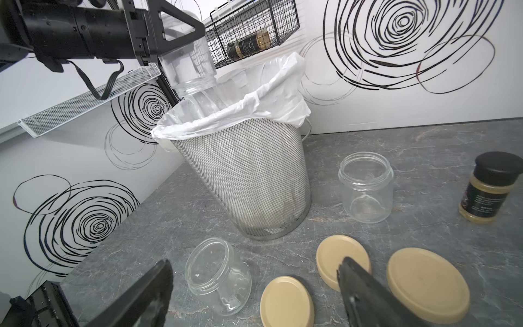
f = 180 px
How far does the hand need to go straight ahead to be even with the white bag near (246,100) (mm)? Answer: Around 173 millimeters.
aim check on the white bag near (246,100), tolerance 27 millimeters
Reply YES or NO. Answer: NO.
